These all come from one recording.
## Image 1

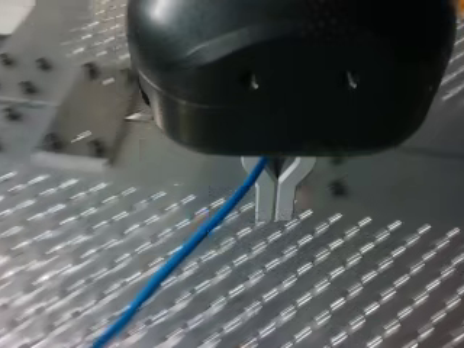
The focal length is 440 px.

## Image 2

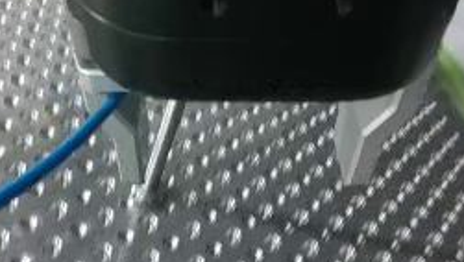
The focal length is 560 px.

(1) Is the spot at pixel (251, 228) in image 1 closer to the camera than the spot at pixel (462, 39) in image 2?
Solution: Yes
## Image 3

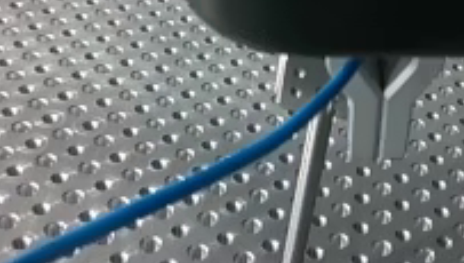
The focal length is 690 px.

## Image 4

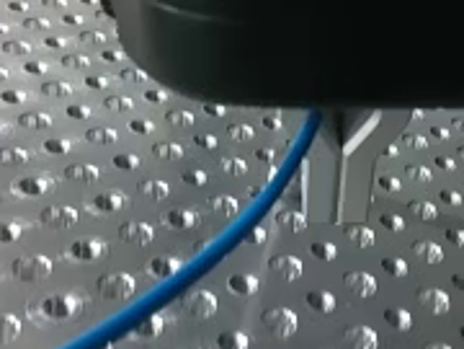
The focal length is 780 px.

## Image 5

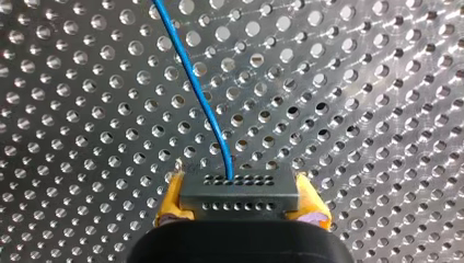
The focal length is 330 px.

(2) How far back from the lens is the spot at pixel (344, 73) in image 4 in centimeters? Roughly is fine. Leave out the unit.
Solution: 9
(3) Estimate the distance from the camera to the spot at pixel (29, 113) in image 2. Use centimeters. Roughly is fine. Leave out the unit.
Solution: 28
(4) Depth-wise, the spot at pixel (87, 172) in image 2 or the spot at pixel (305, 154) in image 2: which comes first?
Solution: spot at pixel (87, 172) in image 2
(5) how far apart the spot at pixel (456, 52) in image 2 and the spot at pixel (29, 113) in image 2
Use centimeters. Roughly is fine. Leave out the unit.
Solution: 45
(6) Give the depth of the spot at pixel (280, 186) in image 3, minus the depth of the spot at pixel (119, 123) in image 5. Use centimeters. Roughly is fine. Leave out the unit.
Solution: 10
